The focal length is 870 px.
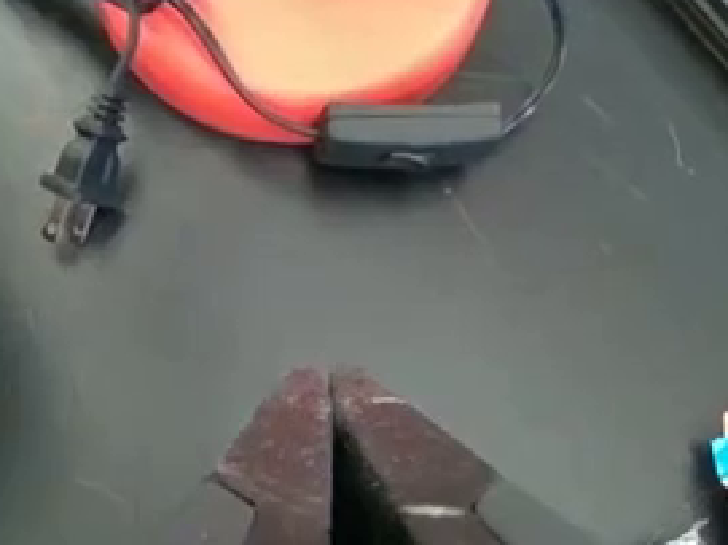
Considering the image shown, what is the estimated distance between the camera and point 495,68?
0.327m

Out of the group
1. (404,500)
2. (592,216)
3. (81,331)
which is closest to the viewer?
(404,500)

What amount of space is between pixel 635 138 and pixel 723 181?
0.034m

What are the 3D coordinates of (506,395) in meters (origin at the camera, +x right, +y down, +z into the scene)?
(0.046, 0.041, 0.298)

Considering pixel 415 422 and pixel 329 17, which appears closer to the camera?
pixel 415 422

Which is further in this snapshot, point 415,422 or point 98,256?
point 98,256

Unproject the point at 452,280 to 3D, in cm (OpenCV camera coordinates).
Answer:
(2.9, 0.3, 30.7)

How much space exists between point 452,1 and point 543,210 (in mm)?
80

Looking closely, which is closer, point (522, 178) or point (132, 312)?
point (132, 312)

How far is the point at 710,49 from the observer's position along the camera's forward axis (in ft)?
1.138

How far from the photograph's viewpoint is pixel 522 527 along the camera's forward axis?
0.225 feet

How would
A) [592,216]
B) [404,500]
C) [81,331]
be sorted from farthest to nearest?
[592,216] > [81,331] > [404,500]

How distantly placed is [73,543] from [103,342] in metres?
0.065

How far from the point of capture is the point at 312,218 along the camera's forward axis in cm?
30.7

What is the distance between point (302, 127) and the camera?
287 mm

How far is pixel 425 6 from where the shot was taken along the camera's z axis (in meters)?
0.305

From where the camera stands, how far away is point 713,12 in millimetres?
342

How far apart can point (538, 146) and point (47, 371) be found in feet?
0.625

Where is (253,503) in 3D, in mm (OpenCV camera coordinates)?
(-9, 19, 70)

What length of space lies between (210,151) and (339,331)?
7.9cm

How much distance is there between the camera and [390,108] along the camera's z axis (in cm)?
28.2

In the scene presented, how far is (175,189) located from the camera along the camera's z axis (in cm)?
30.3

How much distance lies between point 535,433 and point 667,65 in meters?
0.150
